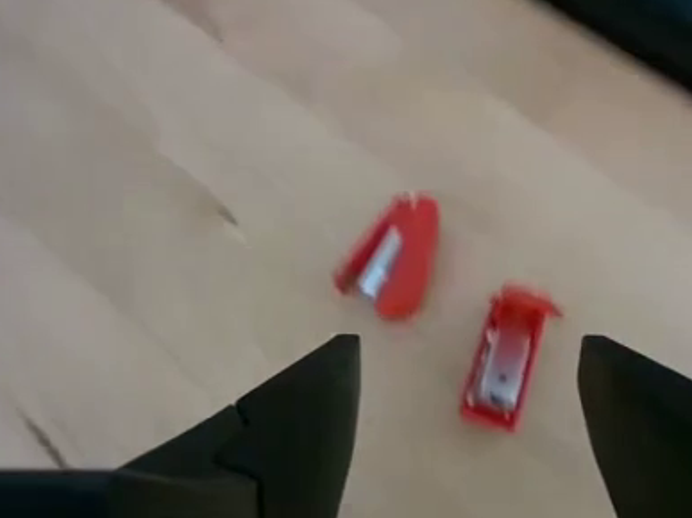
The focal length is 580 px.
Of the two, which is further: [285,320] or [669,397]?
[285,320]

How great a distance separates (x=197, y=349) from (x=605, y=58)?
0.606 ft

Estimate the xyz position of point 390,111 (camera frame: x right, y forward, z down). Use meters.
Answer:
(0.017, 0.216, -0.055)

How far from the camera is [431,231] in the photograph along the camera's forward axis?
0.595ft

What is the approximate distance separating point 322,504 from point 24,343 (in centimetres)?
15.4

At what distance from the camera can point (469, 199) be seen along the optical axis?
200 millimetres

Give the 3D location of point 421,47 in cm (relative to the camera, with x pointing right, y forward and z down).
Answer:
(3.0, 22.4, -8.3)

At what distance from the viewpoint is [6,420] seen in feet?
0.626

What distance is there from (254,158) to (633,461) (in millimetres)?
167

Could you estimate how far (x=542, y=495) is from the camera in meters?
0.165

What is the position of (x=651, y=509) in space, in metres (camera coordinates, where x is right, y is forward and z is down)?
(0.042, 0.075, 0.035)

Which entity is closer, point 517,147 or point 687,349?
point 687,349

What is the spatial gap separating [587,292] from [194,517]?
0.546 ft

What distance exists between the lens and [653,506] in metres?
0.074

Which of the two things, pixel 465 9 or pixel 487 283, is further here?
pixel 465 9

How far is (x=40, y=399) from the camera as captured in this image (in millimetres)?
192

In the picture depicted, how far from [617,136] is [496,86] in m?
0.049

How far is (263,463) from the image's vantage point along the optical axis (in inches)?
2.44

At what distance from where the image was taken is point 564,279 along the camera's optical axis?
18.7cm

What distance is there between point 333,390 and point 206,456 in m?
0.024

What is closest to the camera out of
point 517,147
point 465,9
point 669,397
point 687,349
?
point 669,397

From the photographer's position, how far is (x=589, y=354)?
0.097 meters

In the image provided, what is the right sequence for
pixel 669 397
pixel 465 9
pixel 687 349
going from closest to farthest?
pixel 669 397, pixel 687 349, pixel 465 9
